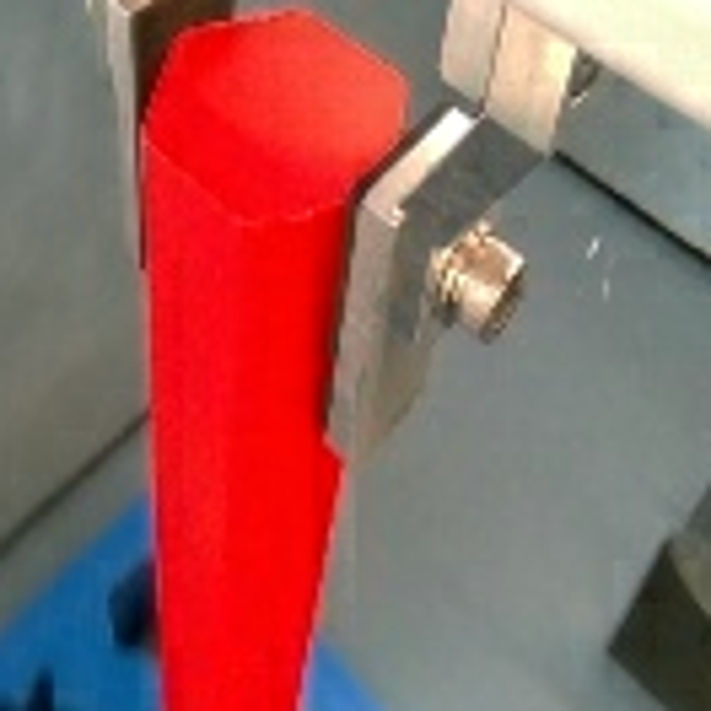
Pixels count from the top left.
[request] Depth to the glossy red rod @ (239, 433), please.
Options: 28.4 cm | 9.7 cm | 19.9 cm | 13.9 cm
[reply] 13.9 cm
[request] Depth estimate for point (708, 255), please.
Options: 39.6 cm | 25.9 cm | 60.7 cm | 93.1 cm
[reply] 60.7 cm
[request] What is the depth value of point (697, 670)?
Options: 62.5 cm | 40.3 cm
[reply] 40.3 cm
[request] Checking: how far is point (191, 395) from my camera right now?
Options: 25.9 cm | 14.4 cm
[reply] 14.4 cm
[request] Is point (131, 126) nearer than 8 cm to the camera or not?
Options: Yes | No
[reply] No
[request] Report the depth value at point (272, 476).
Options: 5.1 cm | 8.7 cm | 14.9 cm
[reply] 14.9 cm
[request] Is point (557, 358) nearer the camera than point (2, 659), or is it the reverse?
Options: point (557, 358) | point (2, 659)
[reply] point (2, 659)
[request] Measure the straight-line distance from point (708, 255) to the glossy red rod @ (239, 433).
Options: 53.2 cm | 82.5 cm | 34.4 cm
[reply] 53.2 cm
